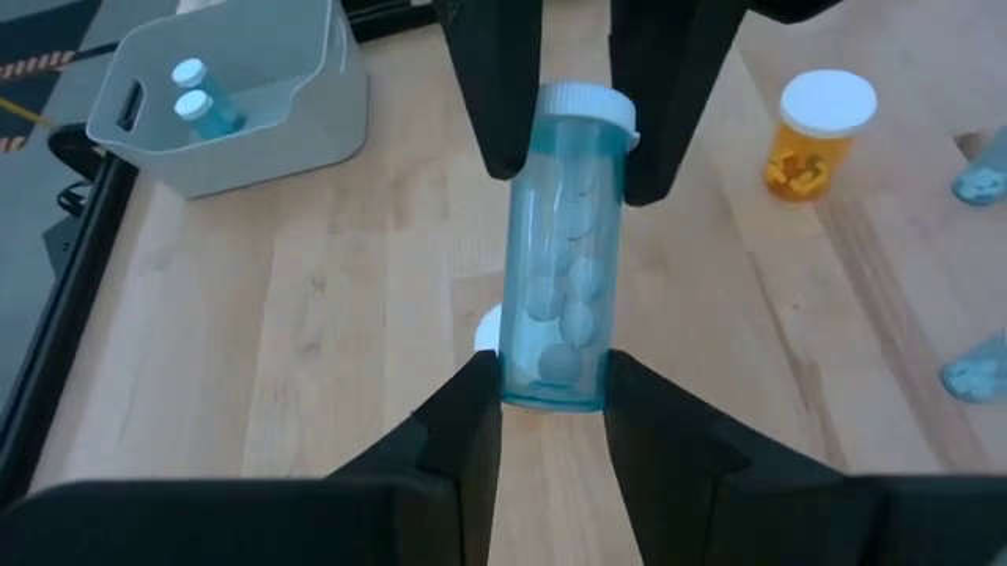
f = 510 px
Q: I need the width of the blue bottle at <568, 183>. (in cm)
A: 2.1
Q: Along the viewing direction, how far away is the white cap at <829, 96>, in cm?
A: 27.0
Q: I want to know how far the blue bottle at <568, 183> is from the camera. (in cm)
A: 9.6
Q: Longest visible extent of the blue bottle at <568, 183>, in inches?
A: 2.4
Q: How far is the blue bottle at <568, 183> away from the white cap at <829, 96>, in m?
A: 0.252
